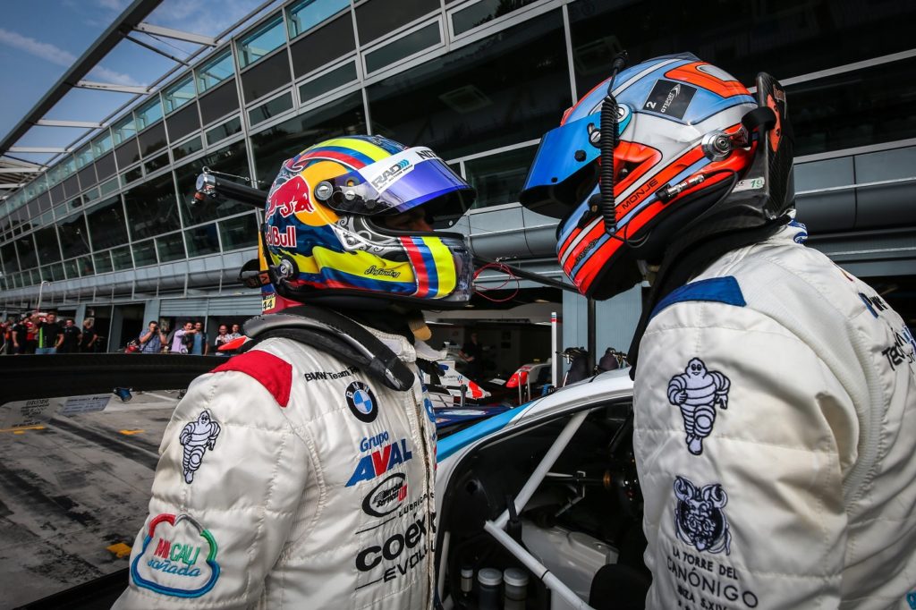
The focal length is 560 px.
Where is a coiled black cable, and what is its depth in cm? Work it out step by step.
Pixel: (608, 148)
Opposite edges: (606, 231), (619, 53)
Size in the image = √((619 − 606)² + (231 − 53)²) = 178 px
Actual size ≈ 23.8 cm
Distance from the camera = focal length × actual size ÷ size in the image = 560 × 23.8 ÷ 178 = 74.9 cm
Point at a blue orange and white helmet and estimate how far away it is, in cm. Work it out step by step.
Pixel: (646, 164)
Opposite edges: (558, 258), (730, 76)
Size in the image = √((730 − 558)² + (258 − 76)²) = 250 px
Actual size ≈ 34.4 cm
Distance from the camera = focal length × actual size ÷ size in the image = 560 × 34.4 ÷ 250 = 77.1 cm
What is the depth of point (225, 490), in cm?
57.1
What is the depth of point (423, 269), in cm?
86.8
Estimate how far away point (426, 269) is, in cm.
87.1
